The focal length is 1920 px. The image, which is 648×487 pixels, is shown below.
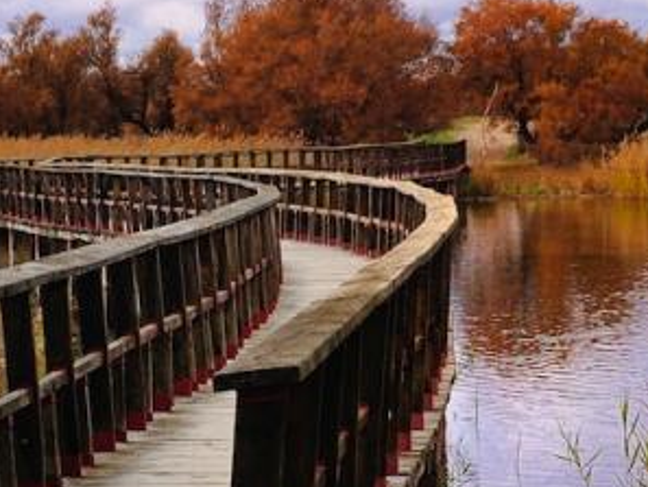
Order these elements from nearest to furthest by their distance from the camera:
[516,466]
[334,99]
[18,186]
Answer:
[516,466], [18,186], [334,99]

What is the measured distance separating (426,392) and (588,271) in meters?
17.1

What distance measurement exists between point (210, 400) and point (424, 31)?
2375 inches

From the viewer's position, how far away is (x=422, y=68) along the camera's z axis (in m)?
69.5

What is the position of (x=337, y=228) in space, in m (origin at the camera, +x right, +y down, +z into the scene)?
(0.17, -0.20, 24.75)

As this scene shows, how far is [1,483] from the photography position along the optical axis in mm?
7171

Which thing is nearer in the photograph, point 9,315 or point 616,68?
point 9,315

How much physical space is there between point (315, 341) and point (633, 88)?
6435 cm

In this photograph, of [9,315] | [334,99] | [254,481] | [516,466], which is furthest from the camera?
[334,99]

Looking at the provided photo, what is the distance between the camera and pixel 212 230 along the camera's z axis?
11325mm

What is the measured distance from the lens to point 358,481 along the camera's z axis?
24.6 ft

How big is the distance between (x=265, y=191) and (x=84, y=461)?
8.31 m

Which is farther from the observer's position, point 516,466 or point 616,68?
point 616,68

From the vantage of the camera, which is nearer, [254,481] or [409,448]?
[254,481]

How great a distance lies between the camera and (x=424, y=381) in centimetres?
1091

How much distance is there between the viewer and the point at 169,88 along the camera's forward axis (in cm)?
7478

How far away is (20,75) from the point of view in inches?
2939

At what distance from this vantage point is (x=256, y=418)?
464 cm

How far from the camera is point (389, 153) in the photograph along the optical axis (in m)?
47.1

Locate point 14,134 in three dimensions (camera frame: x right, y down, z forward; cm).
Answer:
(-1187, -418, 7336)

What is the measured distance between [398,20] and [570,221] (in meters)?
29.3

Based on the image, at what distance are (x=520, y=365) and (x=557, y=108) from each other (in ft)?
163

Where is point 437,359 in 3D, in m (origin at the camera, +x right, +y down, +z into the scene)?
(0.72, 0.74, 12.26)
